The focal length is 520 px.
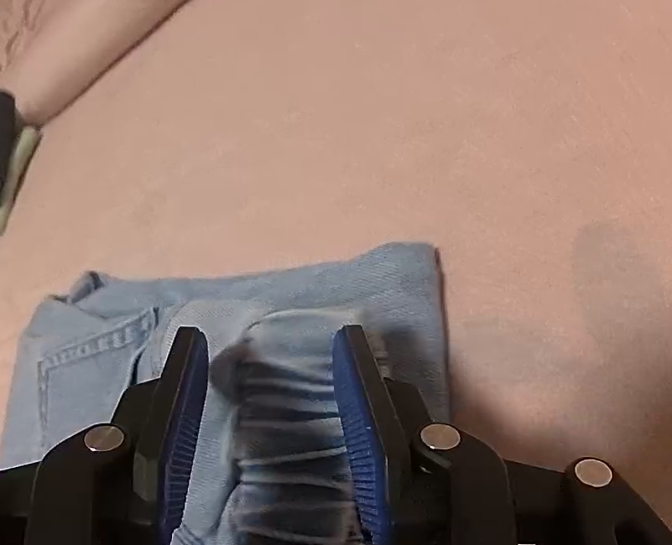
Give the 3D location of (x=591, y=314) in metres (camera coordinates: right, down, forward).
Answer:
(0.067, 0.013, 0.122)

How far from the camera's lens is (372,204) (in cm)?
18.8

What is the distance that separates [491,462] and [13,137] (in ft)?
2.007

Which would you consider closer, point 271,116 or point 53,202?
point 271,116

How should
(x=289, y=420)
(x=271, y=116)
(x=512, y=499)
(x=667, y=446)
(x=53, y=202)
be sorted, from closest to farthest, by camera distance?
(x=512, y=499) < (x=667, y=446) < (x=289, y=420) < (x=271, y=116) < (x=53, y=202)

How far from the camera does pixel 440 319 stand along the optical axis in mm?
147

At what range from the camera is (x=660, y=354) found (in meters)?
0.106

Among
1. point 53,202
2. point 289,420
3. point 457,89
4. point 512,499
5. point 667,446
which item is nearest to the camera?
point 512,499

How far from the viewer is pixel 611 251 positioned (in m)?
0.125

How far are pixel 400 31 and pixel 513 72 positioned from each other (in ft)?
0.240

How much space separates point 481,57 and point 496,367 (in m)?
0.121

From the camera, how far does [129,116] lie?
379 mm

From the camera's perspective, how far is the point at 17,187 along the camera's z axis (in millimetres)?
494

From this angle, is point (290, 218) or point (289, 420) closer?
point (289, 420)

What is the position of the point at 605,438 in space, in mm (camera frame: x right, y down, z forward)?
(65, 41, 107)

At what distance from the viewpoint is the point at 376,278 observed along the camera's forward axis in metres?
0.158

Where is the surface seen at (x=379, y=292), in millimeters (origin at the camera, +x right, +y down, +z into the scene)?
(13, 6, 156)

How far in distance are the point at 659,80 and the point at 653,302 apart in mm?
72

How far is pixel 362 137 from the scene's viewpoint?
20.7cm

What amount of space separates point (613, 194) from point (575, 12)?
8.2 cm

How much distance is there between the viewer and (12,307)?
355mm

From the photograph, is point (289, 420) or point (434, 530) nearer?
point (434, 530)

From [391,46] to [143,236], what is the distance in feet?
0.565
